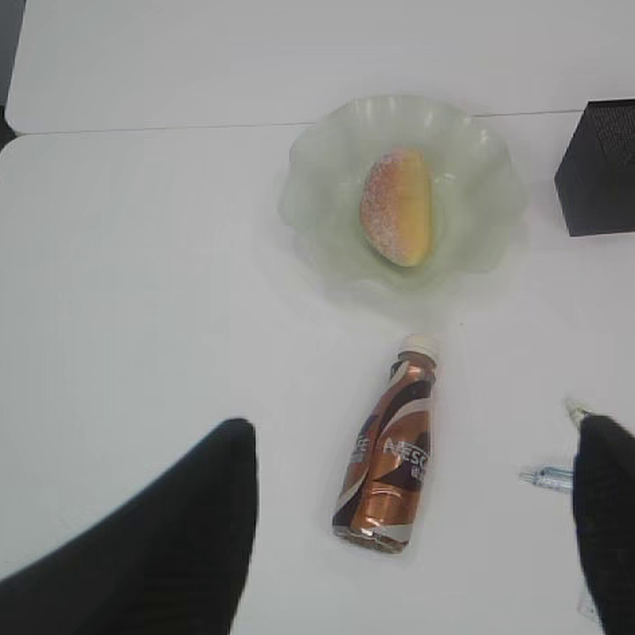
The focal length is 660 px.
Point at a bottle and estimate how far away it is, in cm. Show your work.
Position in the image: (380, 497)
Edges: (361, 431), (429, 451)
Size in the image = √((429 - 361)² + (451 - 431)²) = 71 px
Real size ≈ 5.2 cm
Depth = focal length × real size / size in the image = 660 × 5.2 / 71 = 48.3 cm
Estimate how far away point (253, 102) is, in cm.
69.6
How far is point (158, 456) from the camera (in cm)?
52.6
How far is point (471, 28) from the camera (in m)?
0.763
